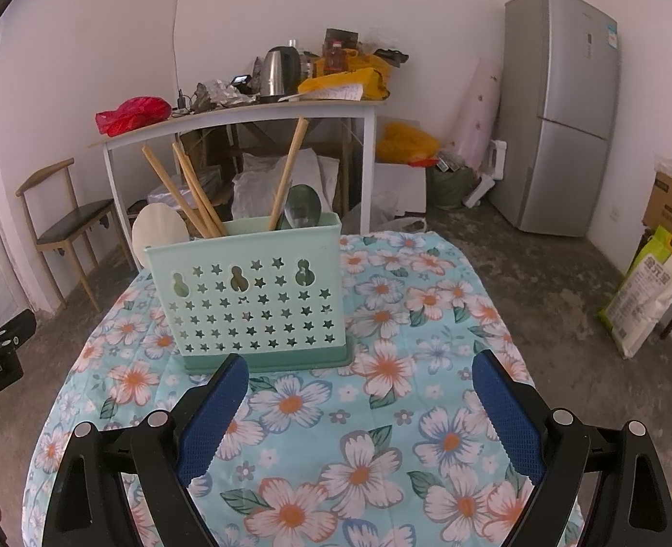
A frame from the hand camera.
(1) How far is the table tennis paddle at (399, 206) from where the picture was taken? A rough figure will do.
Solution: I can't see the table tennis paddle here.
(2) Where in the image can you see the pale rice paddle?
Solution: (159, 234)
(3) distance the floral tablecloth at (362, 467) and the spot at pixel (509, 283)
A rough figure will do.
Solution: 50 inches
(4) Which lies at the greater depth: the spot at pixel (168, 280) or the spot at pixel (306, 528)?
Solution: the spot at pixel (168, 280)
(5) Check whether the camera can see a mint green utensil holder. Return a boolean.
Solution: true
